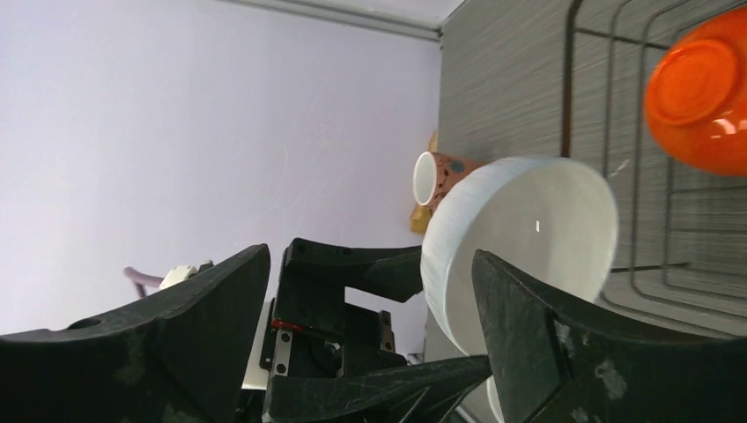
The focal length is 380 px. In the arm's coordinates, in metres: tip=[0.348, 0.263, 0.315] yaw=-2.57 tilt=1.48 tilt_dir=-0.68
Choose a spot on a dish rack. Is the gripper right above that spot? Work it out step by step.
Dish rack: at (676, 286)
Going straight down, the gripper lands: right of the picture
Gap right in the picture ≈ -0.097 m
Gap up in the picture ≈ 0.017 m
Picture right, in the arm's axes = (cos(yaw), sin(yaw)) = (cos(-2.57), sin(-2.57)) = (-0.841, -0.541)
Picture up, in the arm's axes = (-sin(yaw), cos(yaw)) = (0.541, -0.841)
Move = gap right · picture right + gap up · picture up = -0.097 · (-0.841, -0.541) + 0.017 · (0.541, -0.841) = (0.091, 0.038) m
Goal = tip + move = (0.348, 0.263) + (0.091, 0.038) = (0.439, 0.301) m
Distance to move = √(0.091² + 0.038²) = 0.099 m
Lined up (within 0.02 m)? 0.099 ≥ 0.02, so no
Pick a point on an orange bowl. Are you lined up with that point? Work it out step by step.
Orange bowl: at (696, 90)
Going straight down, the gripper lands: right of the picture
Gap right in the picture ≈ 0.007 m (measured in the arm's xy plane; from this camera angle, the point appears left of the landing spot)
Gap up in the picture ≈ 0.120 m
Picture right, in the arm's axes = (cos(yaw), sin(yaw)) = (cos(-2.57), sin(-2.57)) = (-0.841, -0.541)
Picture up, in the arm's axes = (-sin(yaw), cos(yaw)) = (0.541, -0.841)
Move = gap right · picture right + gap up · picture up = 0.007 · (-0.841, -0.541) + 0.120 · (0.541, -0.841) = (0.059, -0.105) m
Goal = tip + move = (0.348, 0.263) + (0.059, -0.105) = (0.407, 0.158) m
Distance to move = √(0.059² + (-0.105)²) = 0.120 m
Lined up (within 0.02 m)? 0.120 ≥ 0.02, so no
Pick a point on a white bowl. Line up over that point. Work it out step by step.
White bowl: at (530, 211)
Going straight down, the gripper lands: right of the picture
Gap right in the picture ≈ -0.027 m
Gap up in the picture ≈ 0.039 m
Picture right, in the arm's axes = (cos(yaw), sin(yaw)) = (cos(-2.57), sin(-2.57)) = (-0.841, -0.541)
Picture up, in the arm's axes = (-sin(yaw), cos(yaw)) = (0.541, -0.841)
Move = gap right · picture right + gap up · picture up = -0.027 · (-0.841, -0.541) + 0.039 · (0.541, -0.841) = (0.044, -0.018) m
Goal = tip + move = (0.348, 0.263) + (0.044, -0.018) = (0.392, 0.245) m
Distance to move = √(0.044² + (-0.018)²) = 0.048 m
Lined up before the move (within 0.02 m)? 0.048 ≥ 0.02, so no
